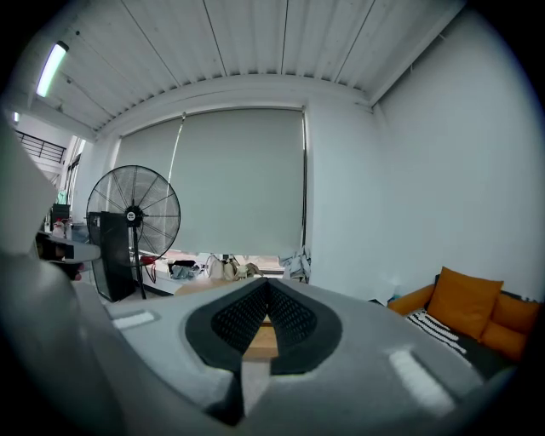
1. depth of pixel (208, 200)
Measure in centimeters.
142.5 centimeters.
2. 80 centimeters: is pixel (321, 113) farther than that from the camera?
yes
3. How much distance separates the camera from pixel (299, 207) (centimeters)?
147.6 centimeters from the camera.
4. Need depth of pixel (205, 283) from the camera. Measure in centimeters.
Pixel (205, 283) sits about 100.7 centimeters away.
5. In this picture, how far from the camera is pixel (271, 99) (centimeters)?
Estimated at 135.1 centimeters.
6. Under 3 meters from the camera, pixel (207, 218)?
yes
